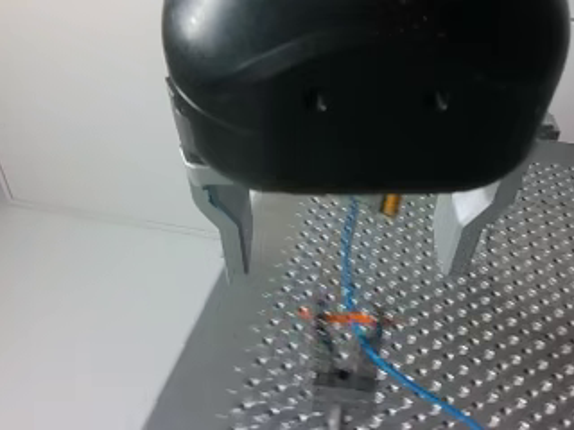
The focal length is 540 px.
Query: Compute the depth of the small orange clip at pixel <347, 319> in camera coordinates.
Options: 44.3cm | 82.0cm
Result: 44.3cm
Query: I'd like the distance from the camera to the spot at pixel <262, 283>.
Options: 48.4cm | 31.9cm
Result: 48.4cm
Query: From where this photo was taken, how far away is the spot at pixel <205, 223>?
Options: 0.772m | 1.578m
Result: 1.578m
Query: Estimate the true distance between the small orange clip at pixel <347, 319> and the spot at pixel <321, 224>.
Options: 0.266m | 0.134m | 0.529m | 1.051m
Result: 0.134m
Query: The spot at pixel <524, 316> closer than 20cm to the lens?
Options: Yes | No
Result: No
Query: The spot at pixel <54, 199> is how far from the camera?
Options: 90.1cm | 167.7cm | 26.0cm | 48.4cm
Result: 167.7cm
